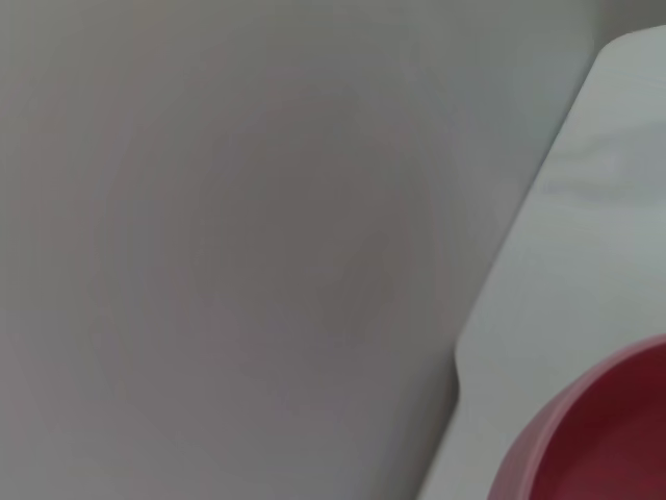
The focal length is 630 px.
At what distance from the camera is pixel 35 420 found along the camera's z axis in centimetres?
25.8

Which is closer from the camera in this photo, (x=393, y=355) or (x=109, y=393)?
(x=109, y=393)

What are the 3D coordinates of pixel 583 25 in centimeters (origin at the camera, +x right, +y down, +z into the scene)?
(22.2, -19.6, 55.2)

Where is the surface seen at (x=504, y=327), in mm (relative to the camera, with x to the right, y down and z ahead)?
(121, 51, 433)

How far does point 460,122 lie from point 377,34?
0.104 meters

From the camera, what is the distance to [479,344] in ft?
1.424

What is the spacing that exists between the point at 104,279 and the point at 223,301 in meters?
0.063

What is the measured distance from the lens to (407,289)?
420 millimetres

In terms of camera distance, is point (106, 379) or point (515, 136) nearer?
point (106, 379)

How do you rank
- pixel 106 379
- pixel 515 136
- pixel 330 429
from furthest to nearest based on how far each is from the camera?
pixel 515 136 > pixel 330 429 > pixel 106 379

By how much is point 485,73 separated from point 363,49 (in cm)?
12.8

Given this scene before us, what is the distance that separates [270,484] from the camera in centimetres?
34.8

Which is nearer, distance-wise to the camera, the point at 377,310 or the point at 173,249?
the point at 173,249

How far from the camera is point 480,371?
16.48 inches

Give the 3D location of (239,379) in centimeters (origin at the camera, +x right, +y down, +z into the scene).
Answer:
(-4.5, 6.6, 32.8)

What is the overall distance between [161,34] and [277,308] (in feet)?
0.485

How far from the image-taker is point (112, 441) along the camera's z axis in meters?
0.281

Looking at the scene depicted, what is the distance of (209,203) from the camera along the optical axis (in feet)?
1.000

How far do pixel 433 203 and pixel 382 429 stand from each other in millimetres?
153

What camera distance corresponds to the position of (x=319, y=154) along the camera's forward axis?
1.154ft

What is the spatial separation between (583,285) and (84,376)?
0.313 m

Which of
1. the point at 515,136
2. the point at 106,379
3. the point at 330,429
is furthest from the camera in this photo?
the point at 515,136

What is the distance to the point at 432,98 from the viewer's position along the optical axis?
1.358 feet
